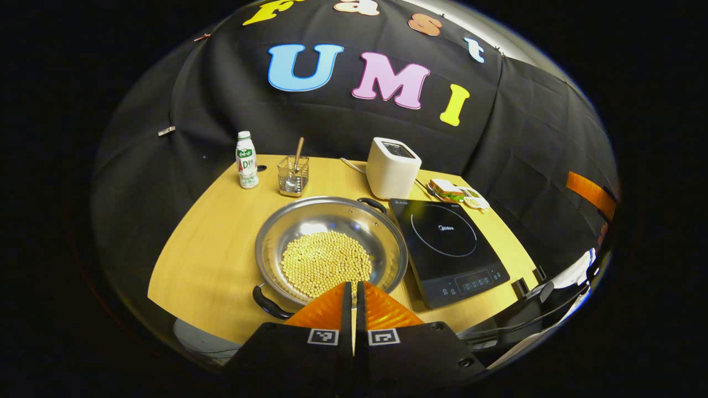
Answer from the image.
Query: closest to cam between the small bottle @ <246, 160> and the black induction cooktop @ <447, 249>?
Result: The black induction cooktop
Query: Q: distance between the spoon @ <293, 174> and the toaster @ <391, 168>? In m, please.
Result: 0.281 meters
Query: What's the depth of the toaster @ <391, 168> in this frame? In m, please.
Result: 0.501 meters
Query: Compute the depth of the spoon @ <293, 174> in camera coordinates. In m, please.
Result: 0.477 meters
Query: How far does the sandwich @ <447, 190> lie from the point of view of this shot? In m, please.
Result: 0.599 meters
